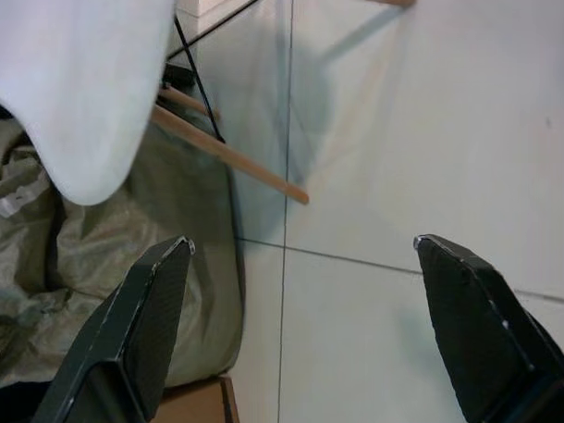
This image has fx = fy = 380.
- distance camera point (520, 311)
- approx. 3 in
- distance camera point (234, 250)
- approx. 33 in
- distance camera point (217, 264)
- approx. 32 in
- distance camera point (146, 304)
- approx. 3 in
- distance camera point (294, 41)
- approx. 30 in
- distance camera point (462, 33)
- approx. 20 in
